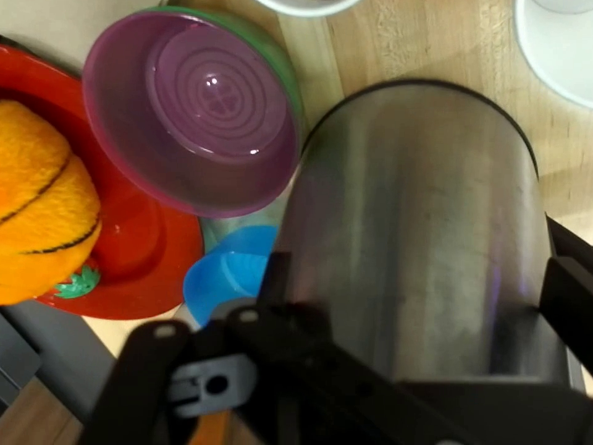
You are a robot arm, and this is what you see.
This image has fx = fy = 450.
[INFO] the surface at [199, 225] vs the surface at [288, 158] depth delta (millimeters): 88
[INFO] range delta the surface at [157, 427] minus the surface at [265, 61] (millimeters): -132
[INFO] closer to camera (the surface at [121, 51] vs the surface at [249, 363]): surface at [249, 363]
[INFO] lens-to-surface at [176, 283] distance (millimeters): 390
